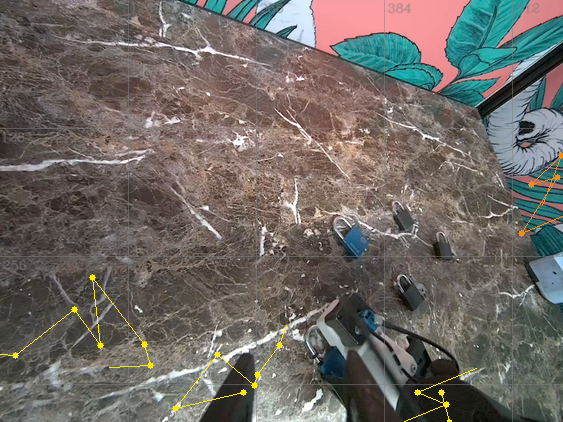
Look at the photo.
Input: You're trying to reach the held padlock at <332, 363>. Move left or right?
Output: right
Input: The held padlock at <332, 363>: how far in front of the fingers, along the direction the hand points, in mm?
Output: 135mm
